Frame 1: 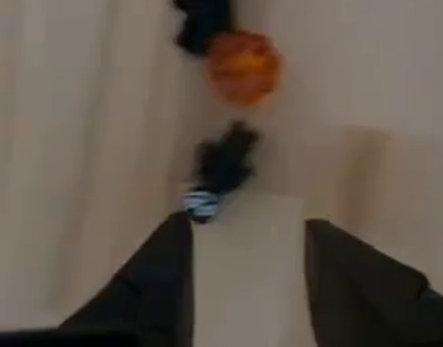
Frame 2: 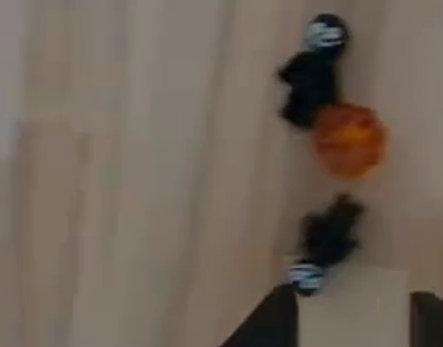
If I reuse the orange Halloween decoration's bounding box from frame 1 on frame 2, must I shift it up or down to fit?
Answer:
down
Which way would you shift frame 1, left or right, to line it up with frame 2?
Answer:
right
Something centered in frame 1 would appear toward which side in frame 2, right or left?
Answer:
right
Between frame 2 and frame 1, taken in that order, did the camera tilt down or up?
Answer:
down
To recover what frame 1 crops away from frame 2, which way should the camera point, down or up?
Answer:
up
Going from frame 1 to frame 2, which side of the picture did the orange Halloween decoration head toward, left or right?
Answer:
right
